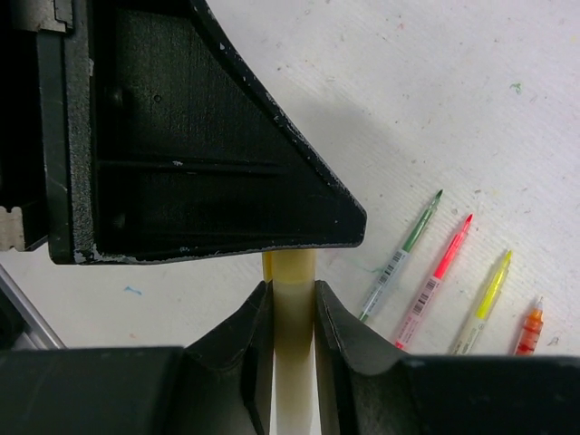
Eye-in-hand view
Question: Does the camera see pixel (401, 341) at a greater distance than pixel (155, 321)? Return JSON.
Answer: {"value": false}

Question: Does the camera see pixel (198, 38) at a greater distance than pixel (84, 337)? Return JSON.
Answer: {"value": false}

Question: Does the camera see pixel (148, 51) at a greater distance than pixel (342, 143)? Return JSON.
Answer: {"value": false}

